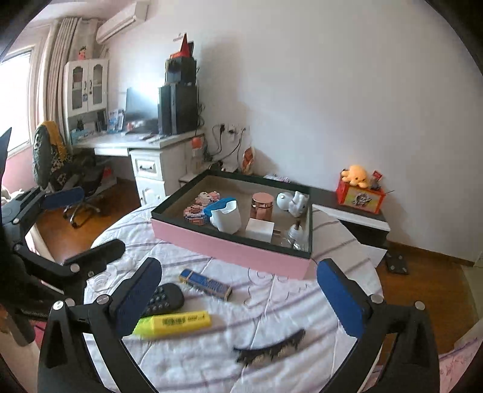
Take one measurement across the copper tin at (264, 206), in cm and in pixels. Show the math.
Actual size ~ 4.4 cm
Edges: (251, 205), (273, 207)
Size in the image = sqrt((273 - 251)**2 + (207 - 205)**2) = 22 px
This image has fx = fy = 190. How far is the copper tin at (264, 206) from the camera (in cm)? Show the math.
Depth = focal length * actual size / size in the image = 190 * 4.4 / 22 = 38.0 cm
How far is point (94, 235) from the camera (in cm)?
127.2
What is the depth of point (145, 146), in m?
1.009
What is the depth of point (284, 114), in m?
1.152
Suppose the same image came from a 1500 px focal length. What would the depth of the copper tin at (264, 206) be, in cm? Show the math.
Depth = focal length * actual size / size in the image = 1500 * 4.4 / 22 = 300.0 cm
